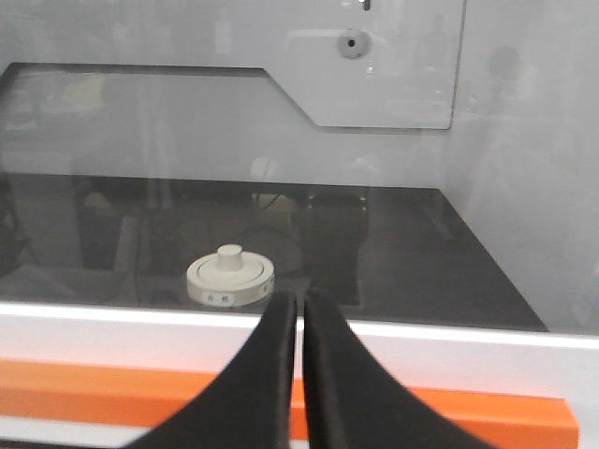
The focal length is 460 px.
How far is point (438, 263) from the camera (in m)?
0.650
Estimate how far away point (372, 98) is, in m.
0.905
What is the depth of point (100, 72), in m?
0.935
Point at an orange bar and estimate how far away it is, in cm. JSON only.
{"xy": [100, 395], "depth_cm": 26.9}
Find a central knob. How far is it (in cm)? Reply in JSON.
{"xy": [229, 261], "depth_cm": 43.2}
